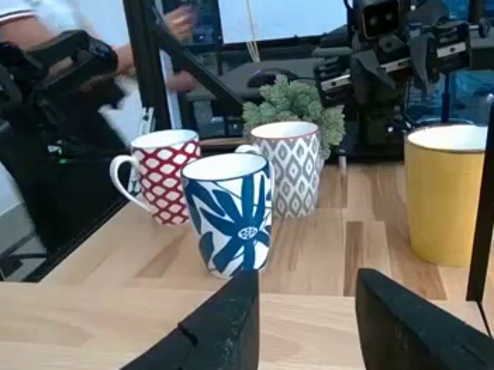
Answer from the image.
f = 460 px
Prompt: Is less or more of the yellow mug at (434, 177) found on the photo's right half than on its left half?
1. more
2. less
Response: 1

Prompt: Which way, left or right, should you tell someone standing in front of the camera and facing it to turn so the wooden board at (21, 332) is straight ahead?
1. left
2. right
Response: 2

